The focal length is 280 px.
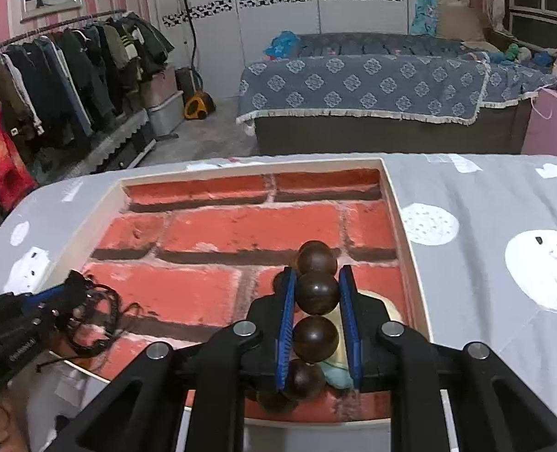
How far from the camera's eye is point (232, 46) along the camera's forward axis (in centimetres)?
278.4

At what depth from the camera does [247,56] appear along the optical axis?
2.853 metres

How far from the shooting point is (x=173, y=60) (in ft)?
9.530

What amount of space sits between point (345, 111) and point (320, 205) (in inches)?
45.45

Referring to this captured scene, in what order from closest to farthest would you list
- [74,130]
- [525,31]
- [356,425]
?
[356,425] → [74,130] → [525,31]

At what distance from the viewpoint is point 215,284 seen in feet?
0.738

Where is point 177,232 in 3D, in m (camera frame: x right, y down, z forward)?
(-0.106, 0.008, 0.283)

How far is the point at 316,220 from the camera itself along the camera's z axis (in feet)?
0.865

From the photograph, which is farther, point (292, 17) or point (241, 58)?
point (241, 58)

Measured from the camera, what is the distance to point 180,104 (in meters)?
2.762

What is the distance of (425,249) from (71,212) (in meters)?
0.469

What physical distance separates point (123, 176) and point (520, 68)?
1845mm

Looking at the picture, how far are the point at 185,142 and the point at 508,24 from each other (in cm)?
364.3

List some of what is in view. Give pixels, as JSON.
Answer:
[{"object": "dark wooden bead bracelet", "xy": [316, 295]}]

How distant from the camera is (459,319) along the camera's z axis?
0.516ft

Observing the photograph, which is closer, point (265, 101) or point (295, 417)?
point (295, 417)

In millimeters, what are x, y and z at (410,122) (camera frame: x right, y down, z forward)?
(655, -521, 1249)

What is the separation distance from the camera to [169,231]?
287mm
